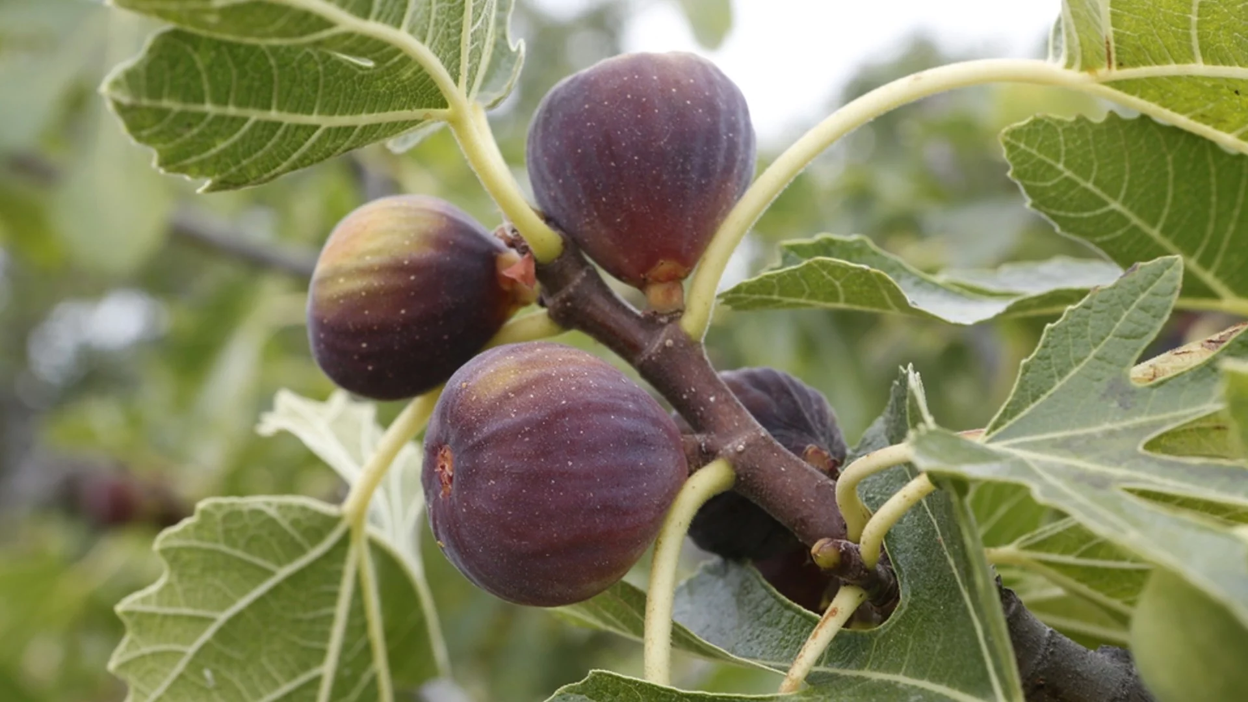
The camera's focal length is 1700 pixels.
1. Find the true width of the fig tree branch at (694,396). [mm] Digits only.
9
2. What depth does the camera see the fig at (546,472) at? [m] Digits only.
0.278
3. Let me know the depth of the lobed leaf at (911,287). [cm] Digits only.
35.4
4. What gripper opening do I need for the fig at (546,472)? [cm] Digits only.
4.4
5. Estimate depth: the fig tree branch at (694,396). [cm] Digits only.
30.3
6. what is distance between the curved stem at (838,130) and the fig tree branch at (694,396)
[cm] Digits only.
5.6
